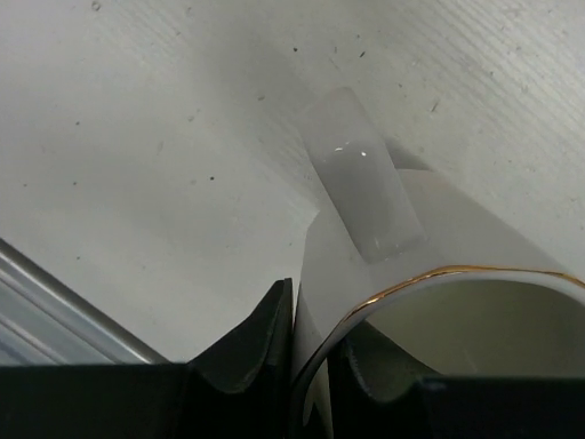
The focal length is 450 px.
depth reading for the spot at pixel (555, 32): 6.9 in
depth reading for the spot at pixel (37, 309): 10.9 in
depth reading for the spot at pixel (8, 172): 9.8 in
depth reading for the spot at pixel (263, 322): 3.8 in
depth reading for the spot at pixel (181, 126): 8.7 in
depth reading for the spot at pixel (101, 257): 10.2 in
